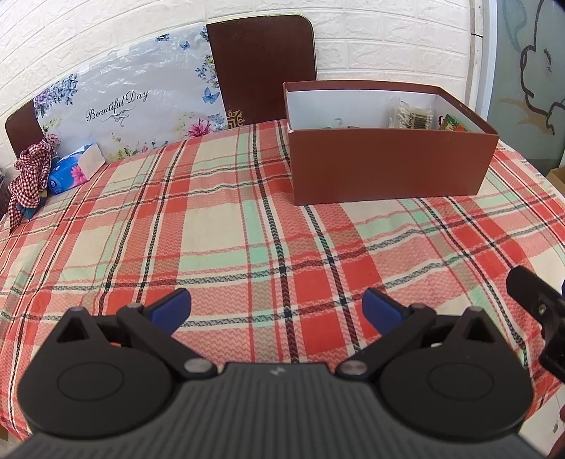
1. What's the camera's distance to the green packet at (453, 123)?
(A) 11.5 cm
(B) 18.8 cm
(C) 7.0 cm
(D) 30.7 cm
(D) 30.7 cm
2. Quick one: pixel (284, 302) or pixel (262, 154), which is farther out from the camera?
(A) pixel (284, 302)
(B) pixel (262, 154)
(B) pixel (262, 154)
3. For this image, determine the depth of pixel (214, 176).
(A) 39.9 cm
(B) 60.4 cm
(A) 39.9 cm
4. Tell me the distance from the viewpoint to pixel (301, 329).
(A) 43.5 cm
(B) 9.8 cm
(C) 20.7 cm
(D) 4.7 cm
(C) 20.7 cm
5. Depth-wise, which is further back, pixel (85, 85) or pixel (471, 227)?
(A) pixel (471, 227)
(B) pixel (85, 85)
(B) pixel (85, 85)
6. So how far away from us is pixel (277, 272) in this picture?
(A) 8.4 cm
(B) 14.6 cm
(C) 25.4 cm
(C) 25.4 cm
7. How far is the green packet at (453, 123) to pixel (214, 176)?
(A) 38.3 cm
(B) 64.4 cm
(A) 38.3 cm
